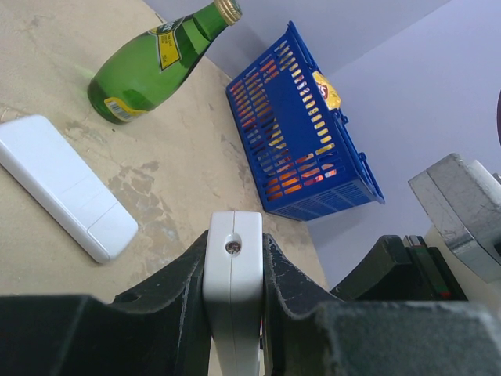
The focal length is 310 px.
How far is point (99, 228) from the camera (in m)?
0.257
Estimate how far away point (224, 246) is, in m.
0.105
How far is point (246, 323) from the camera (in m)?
0.109
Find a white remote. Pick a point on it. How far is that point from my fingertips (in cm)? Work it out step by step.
Where the fingertips would meet: pixel (238, 241), depth ≈ 14.8 cm
White remote: pixel (37, 156), depth ≈ 23.7 cm
Ahead = object depth − fingertip depth = 23.7 − 14.8 = 8.9 cm
Right of the fingertips ≈ -16.3 cm
Down from the fingertips ≈ -5.1 cm
Total distance = √(ahead² + right² + down²) = √(8.9² + (-16.3)² + (-5.1)²) = 19.3 cm
